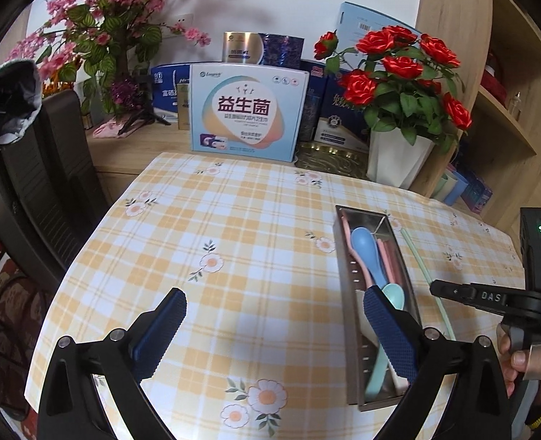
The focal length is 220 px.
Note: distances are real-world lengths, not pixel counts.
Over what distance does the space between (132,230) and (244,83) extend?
381mm

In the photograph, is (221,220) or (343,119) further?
(343,119)

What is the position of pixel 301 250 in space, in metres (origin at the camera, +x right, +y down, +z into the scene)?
(0.045, 0.043, 0.316)

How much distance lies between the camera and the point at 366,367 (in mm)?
191

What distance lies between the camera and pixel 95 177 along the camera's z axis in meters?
0.480

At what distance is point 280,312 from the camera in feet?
0.791

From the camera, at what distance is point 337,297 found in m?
0.263

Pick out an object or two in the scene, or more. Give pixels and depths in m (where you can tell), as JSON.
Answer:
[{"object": "white vase", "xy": [400, 159], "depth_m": 0.427}, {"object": "metal tray", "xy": [347, 309], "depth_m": 0.233}, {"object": "dark chair", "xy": [43, 188]}, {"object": "pale blue box", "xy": [248, 112], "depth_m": 0.476}, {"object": "wooden shelf", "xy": [486, 96]}]

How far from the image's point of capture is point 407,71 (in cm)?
24.4

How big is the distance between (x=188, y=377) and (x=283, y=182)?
1.215 ft

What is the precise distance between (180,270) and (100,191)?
19.54 inches

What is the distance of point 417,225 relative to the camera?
40.5 centimetres

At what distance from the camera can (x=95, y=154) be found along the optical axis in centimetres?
51.9

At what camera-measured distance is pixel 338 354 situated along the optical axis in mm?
207

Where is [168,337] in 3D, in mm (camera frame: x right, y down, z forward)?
(-46, 53, 82)

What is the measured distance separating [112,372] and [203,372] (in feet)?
0.566

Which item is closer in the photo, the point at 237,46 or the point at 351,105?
the point at 237,46
